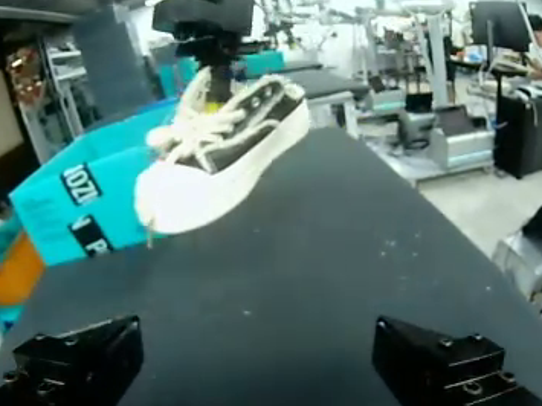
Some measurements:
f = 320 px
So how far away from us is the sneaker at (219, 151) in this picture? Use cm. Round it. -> Maybe 28 cm.
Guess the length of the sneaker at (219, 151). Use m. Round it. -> Best guess, 0.19 m.
